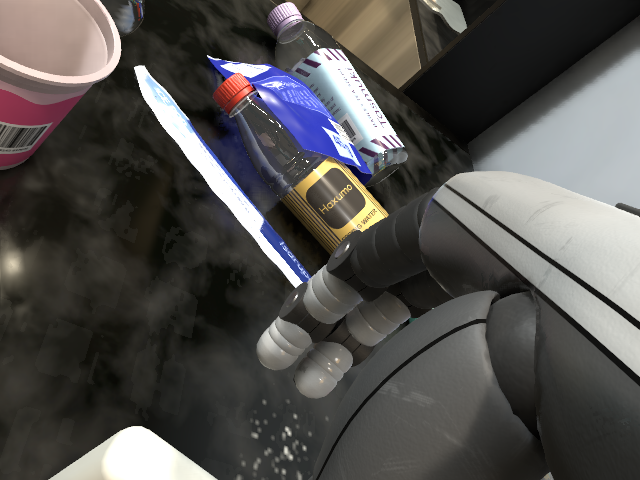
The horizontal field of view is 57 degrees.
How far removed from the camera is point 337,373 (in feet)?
0.631

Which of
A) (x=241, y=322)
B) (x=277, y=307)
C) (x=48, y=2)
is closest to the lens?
(x=48, y=2)

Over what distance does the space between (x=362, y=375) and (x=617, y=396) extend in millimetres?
42

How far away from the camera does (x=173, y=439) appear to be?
338 millimetres

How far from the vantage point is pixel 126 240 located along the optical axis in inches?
15.26

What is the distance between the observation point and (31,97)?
0.294 metres

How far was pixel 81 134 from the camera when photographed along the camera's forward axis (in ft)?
1.338

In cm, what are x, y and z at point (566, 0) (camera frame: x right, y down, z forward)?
(31.5, -30.6, 74.7)

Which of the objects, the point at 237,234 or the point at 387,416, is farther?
the point at 237,234

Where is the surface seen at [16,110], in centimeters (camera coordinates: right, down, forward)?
(-15.6, -6.7, 30.1)

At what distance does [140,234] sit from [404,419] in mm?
342

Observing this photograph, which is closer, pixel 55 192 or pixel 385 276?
pixel 385 276

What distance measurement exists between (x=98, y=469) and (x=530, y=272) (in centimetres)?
14.8

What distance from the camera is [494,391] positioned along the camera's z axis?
0.080m

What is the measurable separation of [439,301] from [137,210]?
0.288m

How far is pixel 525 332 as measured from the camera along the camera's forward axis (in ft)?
0.266

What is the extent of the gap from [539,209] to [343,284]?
83 mm

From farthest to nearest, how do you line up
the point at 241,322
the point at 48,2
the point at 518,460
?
the point at 241,322
the point at 48,2
the point at 518,460

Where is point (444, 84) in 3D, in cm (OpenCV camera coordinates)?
(18.0, -22.4, 84.4)

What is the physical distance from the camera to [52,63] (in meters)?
0.361

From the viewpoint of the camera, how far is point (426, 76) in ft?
2.737

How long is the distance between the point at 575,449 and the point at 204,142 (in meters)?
0.454

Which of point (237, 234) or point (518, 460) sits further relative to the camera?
point (237, 234)
